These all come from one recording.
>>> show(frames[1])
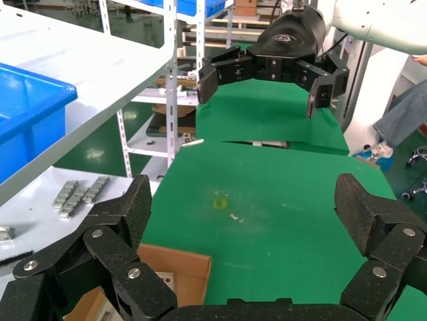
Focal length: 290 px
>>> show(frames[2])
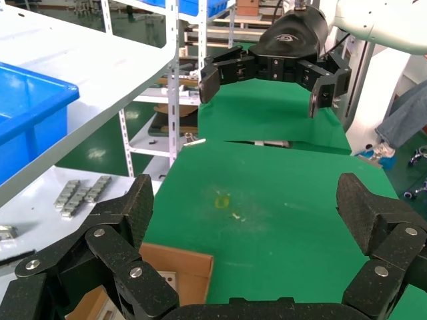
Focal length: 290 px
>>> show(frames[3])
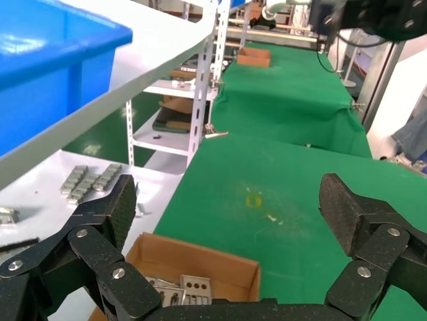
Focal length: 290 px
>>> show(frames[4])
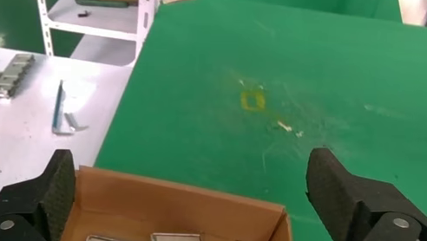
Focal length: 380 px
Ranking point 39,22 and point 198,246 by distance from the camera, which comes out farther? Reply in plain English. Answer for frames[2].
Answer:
Point 39,22.
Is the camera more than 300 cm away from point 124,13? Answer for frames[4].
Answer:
no
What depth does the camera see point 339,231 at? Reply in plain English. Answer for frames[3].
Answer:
It's roughly 13.7 cm from the lens.
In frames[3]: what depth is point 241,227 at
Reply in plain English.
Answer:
53.3 cm.
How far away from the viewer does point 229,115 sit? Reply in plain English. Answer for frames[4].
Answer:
Estimated at 46.7 cm.
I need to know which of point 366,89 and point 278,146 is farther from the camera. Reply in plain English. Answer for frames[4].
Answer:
Farther: point 366,89
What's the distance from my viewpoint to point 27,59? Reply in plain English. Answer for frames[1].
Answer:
Approximately 57.3 cm.
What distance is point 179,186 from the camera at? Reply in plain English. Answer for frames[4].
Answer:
Approximately 30.9 cm.
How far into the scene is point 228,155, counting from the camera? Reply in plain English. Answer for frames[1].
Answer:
87.1 cm, roughly.
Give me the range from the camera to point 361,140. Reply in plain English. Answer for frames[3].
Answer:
It's roughly 125.7 cm from the lens.
